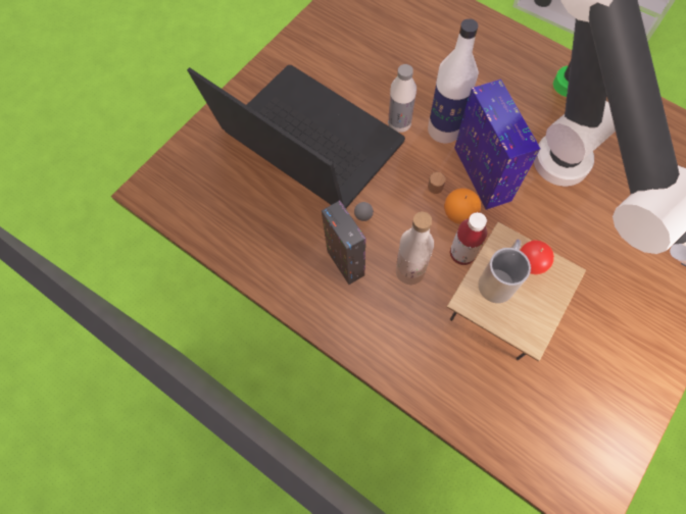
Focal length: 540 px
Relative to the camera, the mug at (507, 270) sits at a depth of 93.7 cm.
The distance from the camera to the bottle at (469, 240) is 97.7 cm.
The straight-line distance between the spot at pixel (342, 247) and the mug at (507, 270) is 29.4 cm.
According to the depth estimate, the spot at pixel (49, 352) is 196.6 cm from the camera.
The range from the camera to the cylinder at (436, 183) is 111.1 cm.
